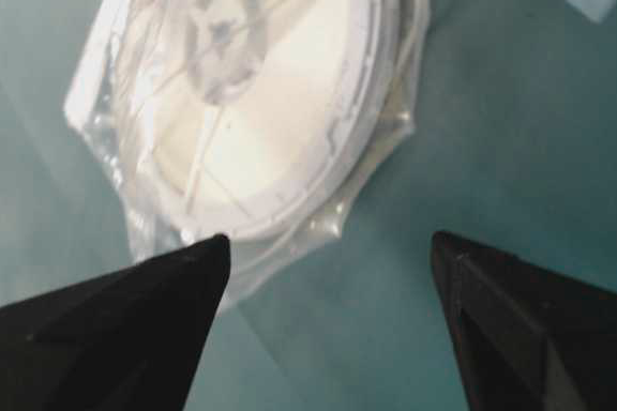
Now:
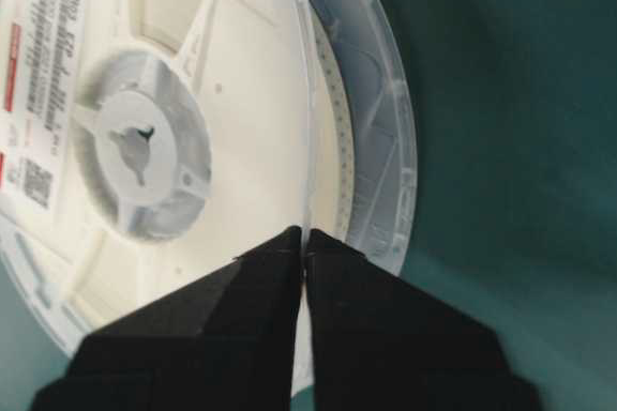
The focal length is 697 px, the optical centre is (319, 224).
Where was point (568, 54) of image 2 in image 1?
out of view
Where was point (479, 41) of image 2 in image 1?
out of view
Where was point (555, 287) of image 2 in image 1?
out of view
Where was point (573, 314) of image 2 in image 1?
out of view
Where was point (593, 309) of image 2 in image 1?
out of view
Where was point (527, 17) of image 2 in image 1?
out of view
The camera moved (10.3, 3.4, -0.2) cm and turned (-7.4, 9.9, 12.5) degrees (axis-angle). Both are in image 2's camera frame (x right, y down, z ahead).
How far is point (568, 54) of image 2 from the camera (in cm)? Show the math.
Same point in image 1: out of view, so can't triangulate
Depth ≈ 14.7 cm
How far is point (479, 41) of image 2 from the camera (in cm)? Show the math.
Same point in image 1: out of view, so can't triangulate
Depth ≈ 15.6 cm
